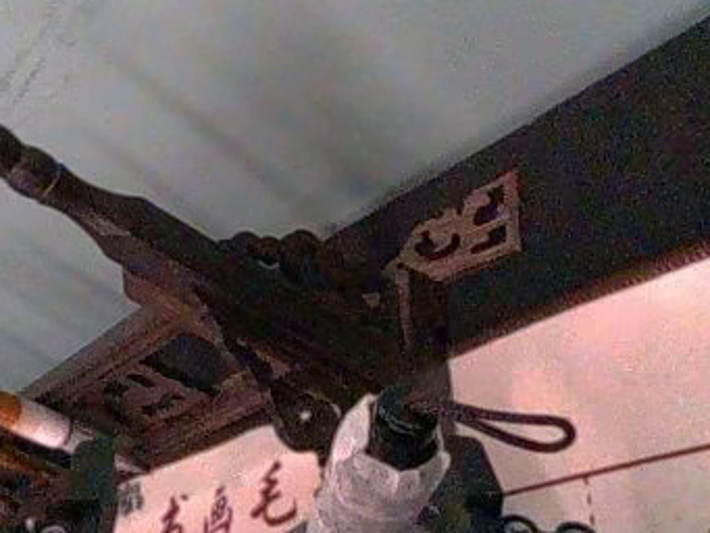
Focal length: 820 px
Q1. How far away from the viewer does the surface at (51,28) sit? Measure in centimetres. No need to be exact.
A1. Approximately 30 centimetres.

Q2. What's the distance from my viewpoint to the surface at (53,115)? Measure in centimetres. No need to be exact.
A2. About 34 centimetres from the camera.

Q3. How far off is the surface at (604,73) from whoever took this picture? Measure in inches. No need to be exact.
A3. I'd say 13 inches.

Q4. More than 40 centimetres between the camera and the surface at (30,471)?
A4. No.

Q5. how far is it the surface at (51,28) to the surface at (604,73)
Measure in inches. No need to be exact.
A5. About 8 inches, straight-line.

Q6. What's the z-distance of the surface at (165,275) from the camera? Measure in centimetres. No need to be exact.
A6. It's roughly 22 centimetres from the lens.

